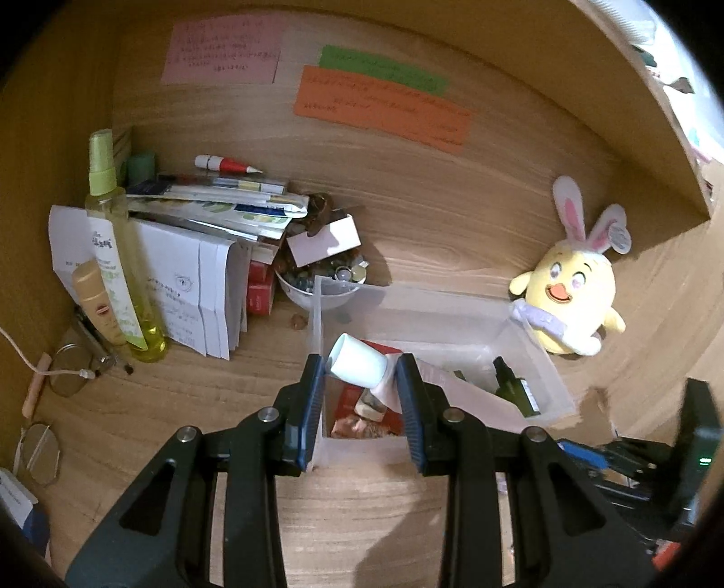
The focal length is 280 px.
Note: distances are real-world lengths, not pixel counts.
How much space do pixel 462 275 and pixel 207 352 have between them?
378 millimetres

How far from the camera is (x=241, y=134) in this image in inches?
10.30

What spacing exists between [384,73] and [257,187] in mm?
191

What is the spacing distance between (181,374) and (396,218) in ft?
1.03

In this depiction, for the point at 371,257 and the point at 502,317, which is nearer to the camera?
the point at 502,317

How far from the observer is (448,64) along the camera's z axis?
230mm

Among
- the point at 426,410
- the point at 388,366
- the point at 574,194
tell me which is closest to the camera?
the point at 426,410

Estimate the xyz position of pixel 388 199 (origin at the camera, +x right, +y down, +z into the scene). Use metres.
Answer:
(0.034, -0.118, 0.340)

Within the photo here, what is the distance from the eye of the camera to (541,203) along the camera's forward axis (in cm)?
35.5

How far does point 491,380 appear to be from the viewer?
0.32 m

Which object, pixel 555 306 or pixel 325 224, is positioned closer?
pixel 325 224

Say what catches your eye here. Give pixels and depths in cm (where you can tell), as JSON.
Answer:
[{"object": "clear plastic bin", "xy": [539, 348]}, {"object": "dark dropper bottle", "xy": [514, 385], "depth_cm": 26.4}, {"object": "white cap", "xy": [358, 361], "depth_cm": 12.6}, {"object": "yellow bunny-eared plush", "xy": [575, 299], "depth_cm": 31.3}, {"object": "tall yellow spray bottle", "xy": [122, 253]}]

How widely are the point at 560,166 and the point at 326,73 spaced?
1.165 ft

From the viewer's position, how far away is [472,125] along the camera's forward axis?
11.09 inches

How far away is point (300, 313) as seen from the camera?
32.8cm

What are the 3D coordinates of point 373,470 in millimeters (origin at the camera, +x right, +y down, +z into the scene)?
(10, 153, 205)

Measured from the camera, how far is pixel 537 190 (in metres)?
0.34

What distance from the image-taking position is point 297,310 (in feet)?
1.09
